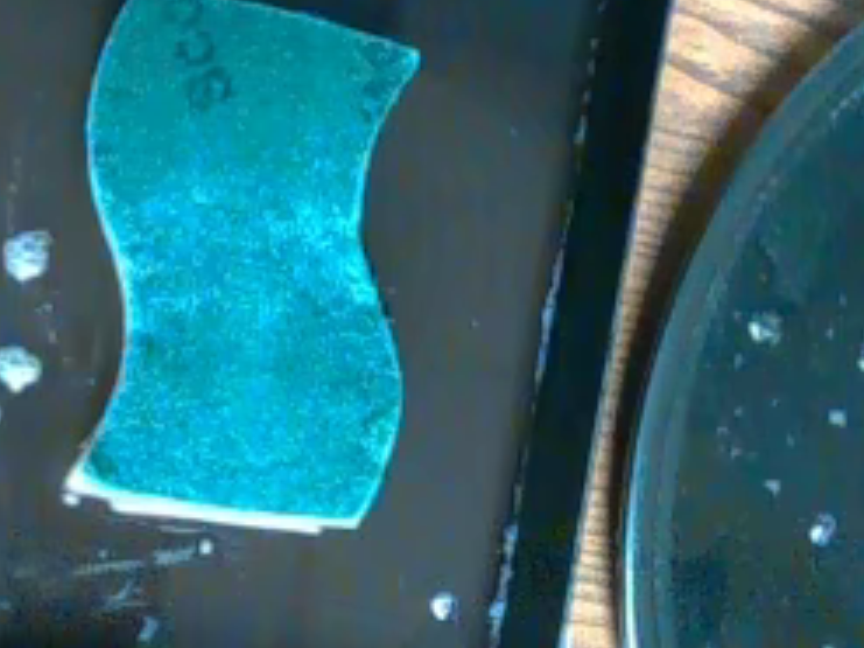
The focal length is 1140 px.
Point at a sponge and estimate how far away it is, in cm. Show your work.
Location: (246, 89)
Opposite edges: (230, 523), (259, 5)
Apparent size = sqrt((259 - 230)^2 + (523 - 5)^2) = 519 px
Actual size: about 12.8 cm
Depth = focal length * actual size / apparent size = 1140 * 12.8 / 519 = 28.1 cm
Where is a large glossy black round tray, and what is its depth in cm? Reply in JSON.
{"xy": [844, 569], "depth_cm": 32.0}
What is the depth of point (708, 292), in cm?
30.5
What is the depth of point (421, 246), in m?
0.29
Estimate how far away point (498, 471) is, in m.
0.30
